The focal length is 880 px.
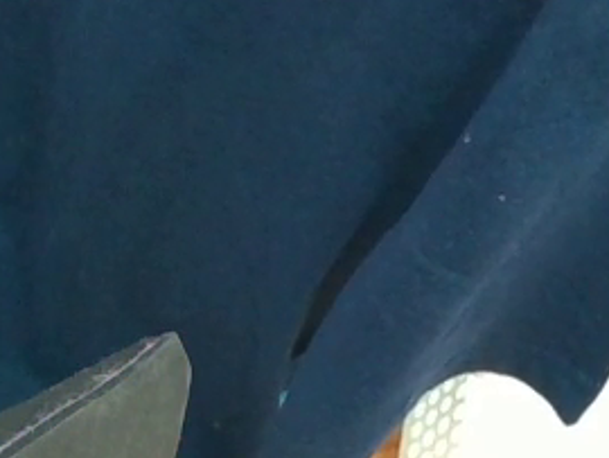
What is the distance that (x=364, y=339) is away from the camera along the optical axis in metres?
0.278

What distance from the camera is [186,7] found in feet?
0.988

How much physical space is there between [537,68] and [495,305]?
0.093 m

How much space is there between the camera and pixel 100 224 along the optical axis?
374 mm

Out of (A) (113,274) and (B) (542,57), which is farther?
(A) (113,274)

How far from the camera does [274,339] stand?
348 mm

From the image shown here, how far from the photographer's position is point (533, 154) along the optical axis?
228 mm

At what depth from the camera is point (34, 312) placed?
426 millimetres

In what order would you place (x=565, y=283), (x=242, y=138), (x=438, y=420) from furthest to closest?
(x=438, y=420) > (x=242, y=138) > (x=565, y=283)

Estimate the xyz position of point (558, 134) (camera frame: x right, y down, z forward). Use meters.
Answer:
(0.066, -0.025, 0.224)

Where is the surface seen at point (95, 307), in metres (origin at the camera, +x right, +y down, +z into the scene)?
(-0.089, 0.035, 0.399)

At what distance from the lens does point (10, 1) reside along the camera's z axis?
0.357 m

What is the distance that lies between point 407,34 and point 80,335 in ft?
0.753

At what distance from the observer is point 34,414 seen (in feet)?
0.370

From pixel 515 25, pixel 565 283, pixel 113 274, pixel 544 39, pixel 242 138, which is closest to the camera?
pixel 544 39

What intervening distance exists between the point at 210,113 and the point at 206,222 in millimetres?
45

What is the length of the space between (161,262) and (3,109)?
0.095 meters

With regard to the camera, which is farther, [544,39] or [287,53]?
[287,53]

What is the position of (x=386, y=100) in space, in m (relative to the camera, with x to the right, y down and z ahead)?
(0.026, -0.039, 0.270)

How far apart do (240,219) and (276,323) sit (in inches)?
1.72

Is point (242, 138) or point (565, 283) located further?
point (242, 138)

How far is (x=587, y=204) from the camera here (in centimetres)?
25.8

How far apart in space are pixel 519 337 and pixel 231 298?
11.4cm
